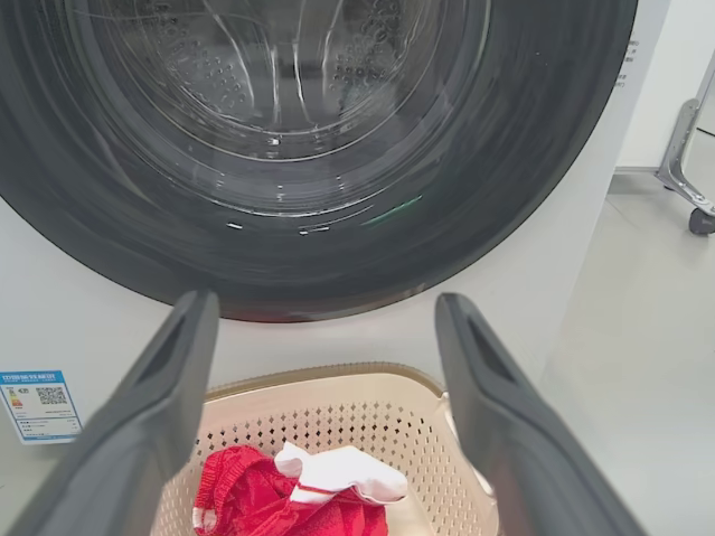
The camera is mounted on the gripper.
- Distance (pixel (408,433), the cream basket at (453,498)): 7.4 centimeters
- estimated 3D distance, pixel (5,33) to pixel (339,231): 26.4 centimeters
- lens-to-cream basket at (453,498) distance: 49.8 centimeters
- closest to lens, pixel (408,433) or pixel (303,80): pixel (303,80)
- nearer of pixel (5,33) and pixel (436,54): pixel (5,33)
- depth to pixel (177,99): 41.2 centimeters
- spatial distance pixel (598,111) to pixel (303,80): 21.8 centimeters
